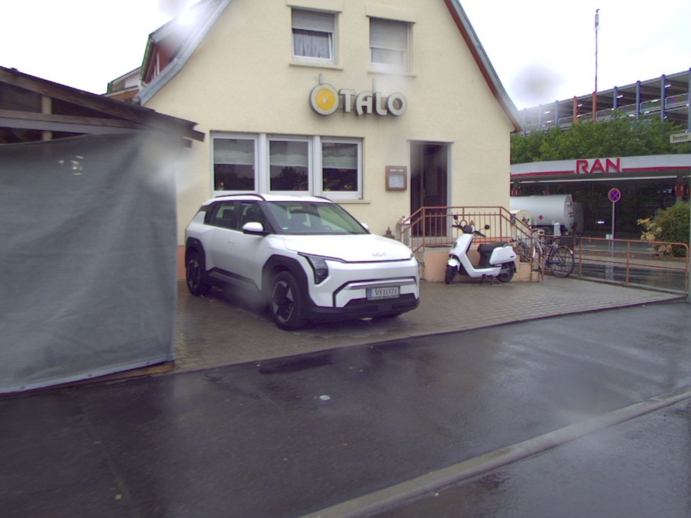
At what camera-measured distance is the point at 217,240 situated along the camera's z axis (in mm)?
7865

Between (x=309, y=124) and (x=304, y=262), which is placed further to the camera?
(x=309, y=124)

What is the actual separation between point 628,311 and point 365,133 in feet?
19.3

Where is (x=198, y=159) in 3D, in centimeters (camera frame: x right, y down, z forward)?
(-282, -183, 1014)

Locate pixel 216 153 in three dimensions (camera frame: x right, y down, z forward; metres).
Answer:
(-2.60, -2.03, 10.66)

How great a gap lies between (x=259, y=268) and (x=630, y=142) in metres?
51.5

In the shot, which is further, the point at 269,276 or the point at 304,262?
the point at 269,276

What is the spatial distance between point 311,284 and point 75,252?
260cm

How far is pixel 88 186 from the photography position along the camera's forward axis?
13.4ft

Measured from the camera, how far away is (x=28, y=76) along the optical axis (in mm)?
3842

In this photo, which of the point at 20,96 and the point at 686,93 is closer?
the point at 20,96

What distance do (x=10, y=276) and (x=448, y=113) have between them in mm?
10365

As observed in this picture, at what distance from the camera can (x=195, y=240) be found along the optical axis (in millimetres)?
8434

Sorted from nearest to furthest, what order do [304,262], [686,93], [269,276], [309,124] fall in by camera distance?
[304,262] < [269,276] < [309,124] < [686,93]

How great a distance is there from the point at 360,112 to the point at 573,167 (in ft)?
95.5

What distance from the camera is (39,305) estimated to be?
3.94 metres

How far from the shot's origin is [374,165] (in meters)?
11.7

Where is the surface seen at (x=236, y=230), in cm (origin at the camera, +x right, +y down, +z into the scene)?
(-152, -38, 749)

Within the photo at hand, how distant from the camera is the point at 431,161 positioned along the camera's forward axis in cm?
1358

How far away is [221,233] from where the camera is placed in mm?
7806

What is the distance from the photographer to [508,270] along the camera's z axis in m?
11.2

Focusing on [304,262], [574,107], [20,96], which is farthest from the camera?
[574,107]

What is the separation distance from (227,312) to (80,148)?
3471mm
